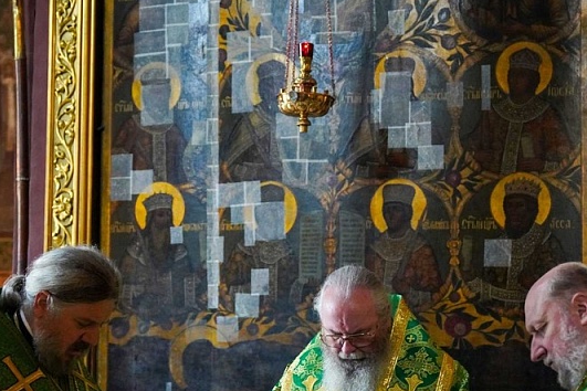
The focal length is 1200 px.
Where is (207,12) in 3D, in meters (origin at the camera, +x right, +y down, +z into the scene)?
(-0.37, -0.78, 5.18)

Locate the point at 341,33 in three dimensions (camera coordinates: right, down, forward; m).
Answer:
(0.20, -0.66, 4.97)

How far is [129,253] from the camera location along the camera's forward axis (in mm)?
5194

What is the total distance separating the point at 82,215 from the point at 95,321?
2.08m

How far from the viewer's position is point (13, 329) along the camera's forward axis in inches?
125

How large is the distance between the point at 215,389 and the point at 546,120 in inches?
69.1

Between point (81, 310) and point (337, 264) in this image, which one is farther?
point (337, 264)

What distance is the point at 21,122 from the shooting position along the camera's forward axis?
5.12 metres

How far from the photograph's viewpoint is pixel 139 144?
5.23 meters

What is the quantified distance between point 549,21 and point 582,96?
0.32 m

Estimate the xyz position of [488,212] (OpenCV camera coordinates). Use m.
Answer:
(0.77, 0.07, 4.73)

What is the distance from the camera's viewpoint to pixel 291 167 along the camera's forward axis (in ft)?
16.4

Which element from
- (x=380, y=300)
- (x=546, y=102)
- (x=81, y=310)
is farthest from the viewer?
(x=546, y=102)

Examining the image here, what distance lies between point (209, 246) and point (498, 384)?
1.34 metres

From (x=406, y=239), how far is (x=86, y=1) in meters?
1.76

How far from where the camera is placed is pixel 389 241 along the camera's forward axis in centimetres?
482

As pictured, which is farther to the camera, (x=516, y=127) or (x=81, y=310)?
(x=516, y=127)

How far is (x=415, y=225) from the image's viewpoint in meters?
4.80

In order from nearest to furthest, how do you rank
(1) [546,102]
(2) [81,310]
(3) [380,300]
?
(2) [81,310]
(3) [380,300]
(1) [546,102]

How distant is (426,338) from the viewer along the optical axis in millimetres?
3905

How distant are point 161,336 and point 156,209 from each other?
55 cm

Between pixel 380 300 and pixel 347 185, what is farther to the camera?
pixel 347 185

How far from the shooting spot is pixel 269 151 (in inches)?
198
